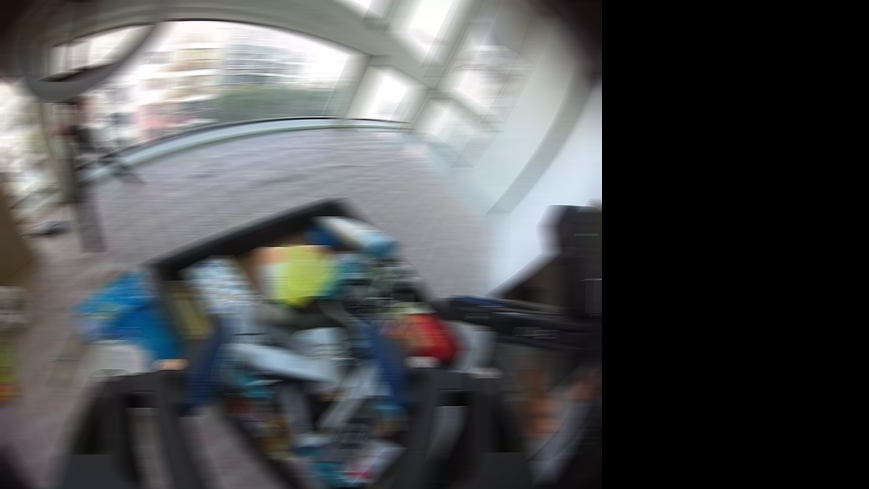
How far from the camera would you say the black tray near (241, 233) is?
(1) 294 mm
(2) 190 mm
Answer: (1)
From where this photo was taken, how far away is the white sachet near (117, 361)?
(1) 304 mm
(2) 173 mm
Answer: (2)
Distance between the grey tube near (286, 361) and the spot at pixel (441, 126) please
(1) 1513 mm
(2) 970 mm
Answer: (1)
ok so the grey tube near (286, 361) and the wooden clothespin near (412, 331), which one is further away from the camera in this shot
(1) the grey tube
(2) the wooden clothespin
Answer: (2)
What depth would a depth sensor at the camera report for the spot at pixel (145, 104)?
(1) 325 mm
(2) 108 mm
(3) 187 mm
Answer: (1)
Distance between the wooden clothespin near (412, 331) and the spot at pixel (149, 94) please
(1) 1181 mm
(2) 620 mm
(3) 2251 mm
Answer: (2)
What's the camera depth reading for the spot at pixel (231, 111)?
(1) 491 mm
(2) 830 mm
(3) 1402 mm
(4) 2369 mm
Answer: (1)
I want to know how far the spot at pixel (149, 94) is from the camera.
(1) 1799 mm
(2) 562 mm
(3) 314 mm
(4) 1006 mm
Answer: (3)
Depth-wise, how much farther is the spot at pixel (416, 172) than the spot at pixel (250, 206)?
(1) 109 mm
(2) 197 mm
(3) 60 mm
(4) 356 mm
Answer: (4)
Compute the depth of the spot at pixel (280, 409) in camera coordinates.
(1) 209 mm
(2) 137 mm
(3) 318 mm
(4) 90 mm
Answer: (1)
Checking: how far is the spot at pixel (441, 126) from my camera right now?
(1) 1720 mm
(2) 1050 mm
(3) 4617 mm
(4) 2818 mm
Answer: (2)
